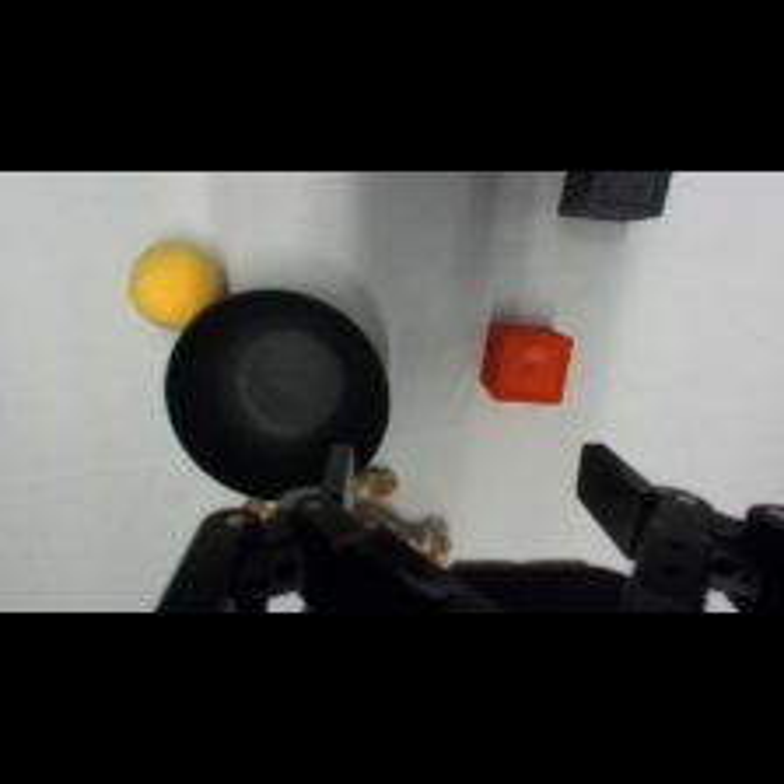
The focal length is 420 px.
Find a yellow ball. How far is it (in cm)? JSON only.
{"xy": [176, 281], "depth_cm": 31.0}
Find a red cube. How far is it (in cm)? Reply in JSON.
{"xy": [526, 362], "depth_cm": 33.4}
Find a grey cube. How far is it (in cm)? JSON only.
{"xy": [614, 194], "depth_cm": 29.3}
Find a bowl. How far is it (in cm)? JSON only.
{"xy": [274, 390], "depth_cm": 38.5}
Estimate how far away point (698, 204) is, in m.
0.348
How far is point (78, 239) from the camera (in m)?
0.350
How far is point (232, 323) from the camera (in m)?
0.340
